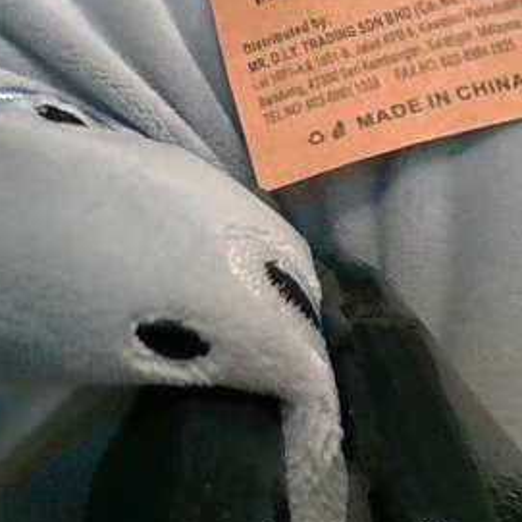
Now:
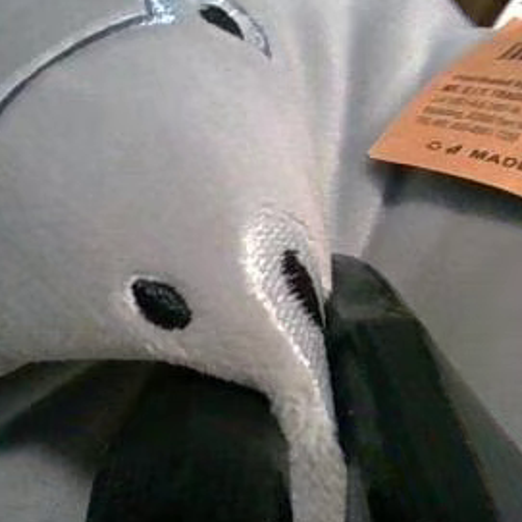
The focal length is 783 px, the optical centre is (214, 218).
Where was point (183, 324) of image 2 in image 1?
moved
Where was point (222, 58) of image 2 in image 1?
moved
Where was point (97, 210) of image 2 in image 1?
moved
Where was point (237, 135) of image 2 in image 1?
moved
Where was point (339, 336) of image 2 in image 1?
on the gripper
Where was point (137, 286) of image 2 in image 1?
moved
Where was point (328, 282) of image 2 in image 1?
on the gripper
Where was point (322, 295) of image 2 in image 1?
on the gripper
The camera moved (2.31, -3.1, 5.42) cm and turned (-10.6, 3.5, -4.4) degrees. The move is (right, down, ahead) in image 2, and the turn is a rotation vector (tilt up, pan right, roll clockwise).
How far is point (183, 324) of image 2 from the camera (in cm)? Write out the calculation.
In image 1: it moved, so can't triangulate
Depth by eye ~ 6.8 cm
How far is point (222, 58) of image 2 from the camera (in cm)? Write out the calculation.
In image 1: it moved, so can't triangulate
Depth by eye ~ 8.3 cm
